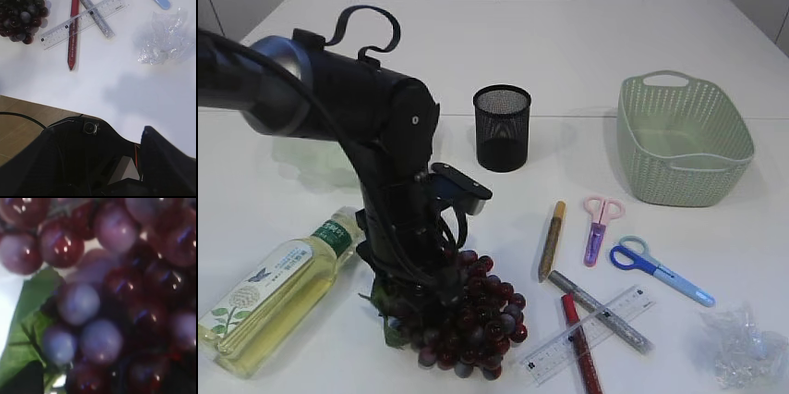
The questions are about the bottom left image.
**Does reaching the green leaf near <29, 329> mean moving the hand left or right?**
That's left.

